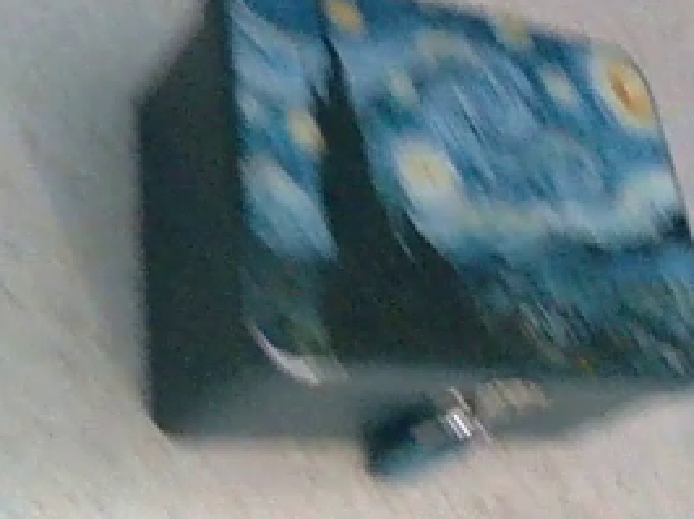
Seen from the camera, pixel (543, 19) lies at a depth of 489 mm.
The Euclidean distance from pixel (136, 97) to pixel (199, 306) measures 104 mm.
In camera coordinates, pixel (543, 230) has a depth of 309 mm.
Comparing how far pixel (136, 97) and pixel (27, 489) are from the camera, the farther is pixel (136, 97).
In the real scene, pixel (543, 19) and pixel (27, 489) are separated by 331 mm, point to point.
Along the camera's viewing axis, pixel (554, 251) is 309 mm out.
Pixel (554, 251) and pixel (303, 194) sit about 86 mm from each other.
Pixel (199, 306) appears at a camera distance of 275 mm.
